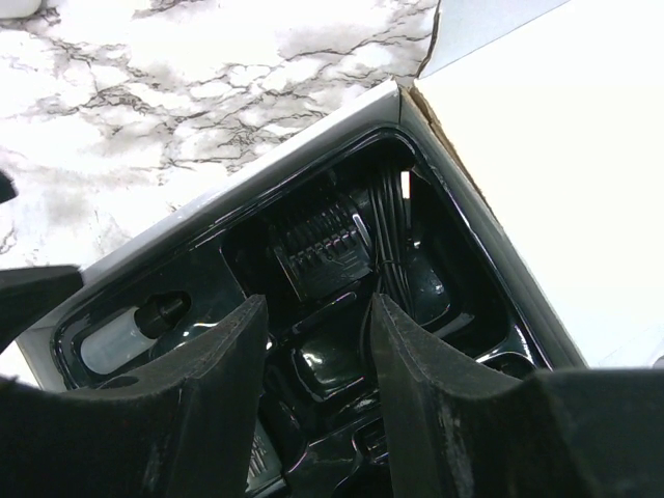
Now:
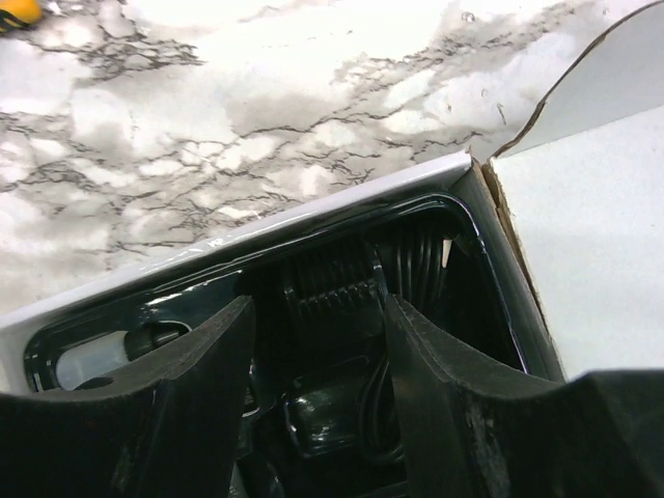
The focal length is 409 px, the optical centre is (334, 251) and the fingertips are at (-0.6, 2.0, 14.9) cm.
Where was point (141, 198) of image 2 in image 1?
[192, 118]
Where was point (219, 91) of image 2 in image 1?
[267, 18]
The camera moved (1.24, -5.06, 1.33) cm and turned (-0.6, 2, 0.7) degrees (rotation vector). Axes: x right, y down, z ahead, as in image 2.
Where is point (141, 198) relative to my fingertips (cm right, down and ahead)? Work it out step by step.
Same point in image 1: (192, 118)
Lens distortion: small
Corrected for the turn = (192, 118) rotated by (0.6, -2, -0.7) degrees = (174, 113)
Parallax in y = 113 − 198 = -85 px
Pixels from centre = 113 − 251 = -138 px
Depth = (focal length × move down − pixels from centre × move ahead) ÷ parallax = (409 × (-5.06) − (-138) × 1.33) ÷ (-85) = (-2069.54 − (-183.54)) ÷ (-85) = -1886 ÷ (-85) = 22.2 cm
Right of the camera = (x − centre x) × depth ÷ focal length = (141 − 334) × 22.2 ÷ 409 = -10.5 cm
Down from the camera = (y − centre y) × depth ÷ focal length = (198 − 251) × 22.2 ÷ 409 = -2.9 cm
From the fingertips = (right, down, depth) − fingertips = (-10.5, -2.9, 22.2) − (-0.6, 2.0, 14.9) = (-9.9, -4.9, 7.3) cm
Between the fingers? no
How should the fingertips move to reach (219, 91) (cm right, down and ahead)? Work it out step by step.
Same point in image 1: (267, 18)
Lens distortion: small
Corrected for the turn = (267, 18) rotated by (0.6, -2, -0.7) degrees = (249, 12)
Parallax in y = 12 − 91 = -79 px
Pixels from centre = 12 − 251 = -239 px
Depth = (focal length × move down − pixels from centre × move ahead) ÷ parallax = (409 × (-5.06) − (-239) × 1.33) ÷ (-79) = (-2069.54 − (-317.87)) ÷ (-79) = -1751.67 ÷ (-79) = 22.2 cm
Right of the camera = (x − centre x) × depth ÷ focal length = (219 − 334) × 22.2 ÷ 409 = -6.2 cm
Down from the camera = (y − centre y) × depth ÷ focal length = (91 − 251) × 22.2 ÷ 409 = -8.7 cm
From the fingertips = (right, down, depth) − fingertips = (-6.2, -8.7, 22.2) − (-0.6, 2.0, 14.9) = (-5.6, -10.7, 7.3) cm
Between the fingers? no
